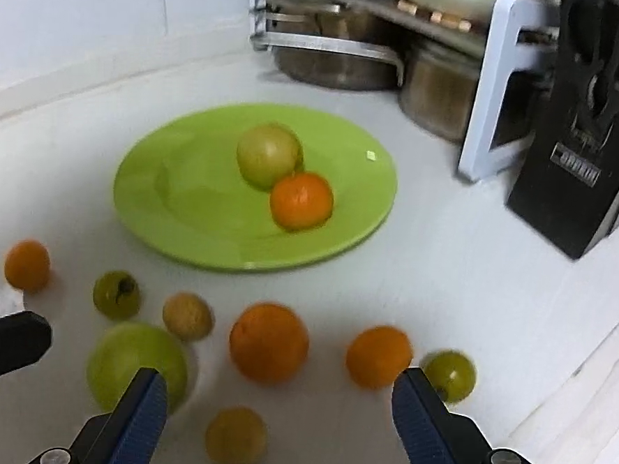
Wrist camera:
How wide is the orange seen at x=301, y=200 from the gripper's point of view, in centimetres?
About 4.1 cm.
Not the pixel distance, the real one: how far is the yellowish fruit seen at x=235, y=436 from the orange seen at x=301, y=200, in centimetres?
Around 15.3 cm.
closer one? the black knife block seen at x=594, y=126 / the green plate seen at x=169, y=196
The black knife block.
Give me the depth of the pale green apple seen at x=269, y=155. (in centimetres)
Estimated at 30.2 cm.
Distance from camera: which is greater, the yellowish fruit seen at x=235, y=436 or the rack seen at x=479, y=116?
The rack is farther.
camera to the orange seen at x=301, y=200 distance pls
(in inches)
Estimated at 10.7 in.
